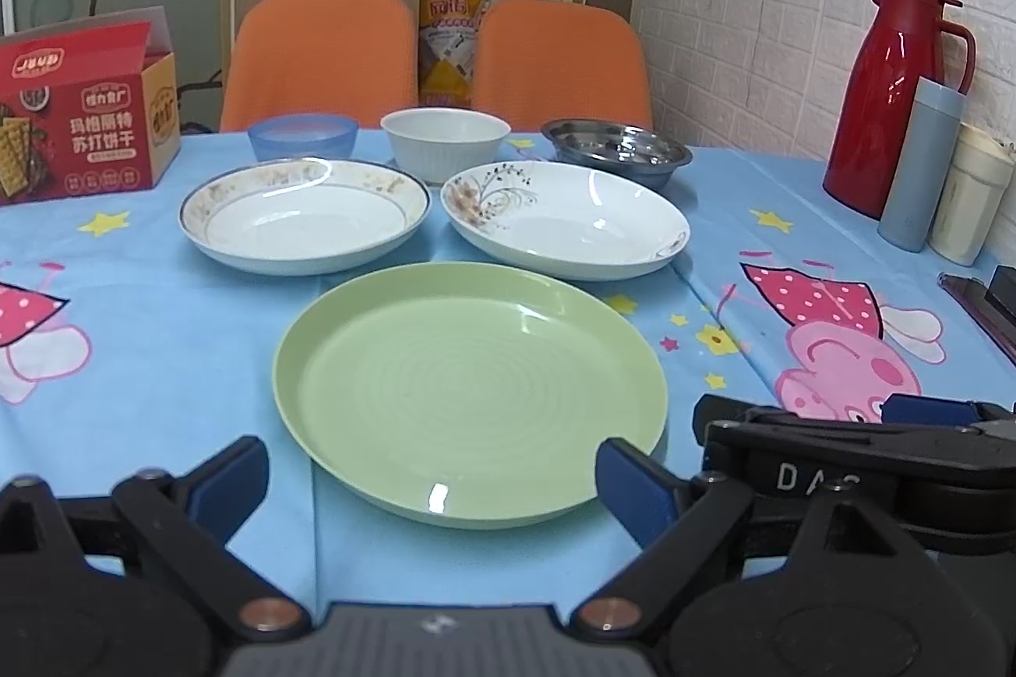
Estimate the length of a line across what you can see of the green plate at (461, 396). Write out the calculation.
Actual size ≈ 17.8 cm
Edge pixels: (275, 395), (666, 395)
Size in the image = 666 − 275 = 391 px
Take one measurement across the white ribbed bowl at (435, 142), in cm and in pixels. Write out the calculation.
Actual size ≈ 9.3 cm
Edge pixels: (390, 142), (498, 149)
Size in the image = √((498 − 390)² + (149 − 142)²) = 108 px
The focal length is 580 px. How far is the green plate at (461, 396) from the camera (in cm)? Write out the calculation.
Depth = focal length × actual size ÷ size in the image = 580 × 17.8 ÷ 391 = 26.4 cm
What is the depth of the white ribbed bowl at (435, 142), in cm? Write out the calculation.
Depth = focal length × actual size ÷ size in the image = 580 × 9.3 ÷ 108 = 49.9 cm
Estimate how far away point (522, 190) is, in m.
0.476
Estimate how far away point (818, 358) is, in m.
0.315
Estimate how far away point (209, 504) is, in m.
0.105
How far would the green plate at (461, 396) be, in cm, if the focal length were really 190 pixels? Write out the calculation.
Depth = focal length × actual size ÷ size in the image = 190 × 17.8 ÷ 391 = 8.6 cm
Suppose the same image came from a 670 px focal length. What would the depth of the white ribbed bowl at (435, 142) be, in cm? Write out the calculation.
Depth = focal length × actual size ÷ size in the image = 670 × 9.3 ÷ 108 = 57.7 cm
